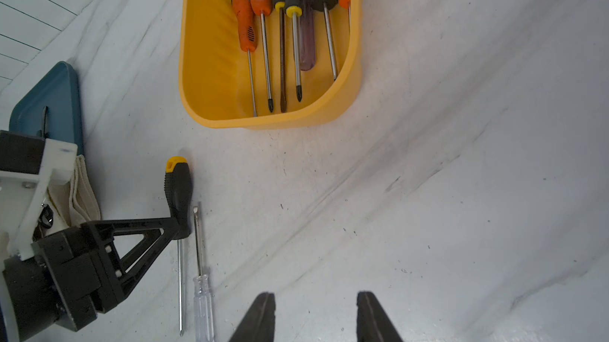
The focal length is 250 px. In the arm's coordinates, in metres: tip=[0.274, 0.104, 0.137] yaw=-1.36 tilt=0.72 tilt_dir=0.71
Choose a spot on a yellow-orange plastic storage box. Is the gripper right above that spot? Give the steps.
Yellow-orange plastic storage box: at (214, 77)
Where the gripper would land: (375, 252)
Error right in the image ≈ -0.150 m
Error up in the image ≈ 0.155 m
Image right, in the arm's axes = (cos(yaw), sin(yaw)) = (cos(-1.36), sin(-1.36)) = (0.209, -0.978)
Image up, in the arm's axes = (-sin(yaw), cos(yaw)) = (0.978, 0.209)
Move = error right × image right + error up × image up = -0.150 × (0.209, -0.978) + 0.155 × (0.978, 0.209) = (0.120, 0.179) m
Target = tip + move = (0.274, 0.104) + (0.120, 0.179) = (0.394, 0.283) m
Distance to move = √(0.120² + 0.179²) = 0.216 m
Lined up (within 0.02 m)? 0.216 ≥ 0.02, so no
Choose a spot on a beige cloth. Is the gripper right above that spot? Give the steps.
Beige cloth: at (72, 199)
Where the gripper would land: (375, 252)
Error right in the image ≈ -0.403 m
Error up in the image ≈ 0.040 m
Image right, in the arm's axes = (cos(yaw), sin(yaw)) = (cos(-1.36), sin(-1.36)) = (0.209, -0.978)
Image up, in the arm's axes = (-sin(yaw), cos(yaw)) = (0.978, 0.209)
Move = error right × image right + error up × image up = -0.403 × (0.209, -0.978) + 0.040 × (0.978, 0.209) = (-0.045, 0.402) m
Target = tip + move = (0.274, 0.104) + (-0.045, 0.402) = (0.229, 0.506) m
Distance to move = √((-0.045)² + 0.402²) = 0.405 m
Lined up (within 0.02 m)? 0.405 ≥ 0.02, so no
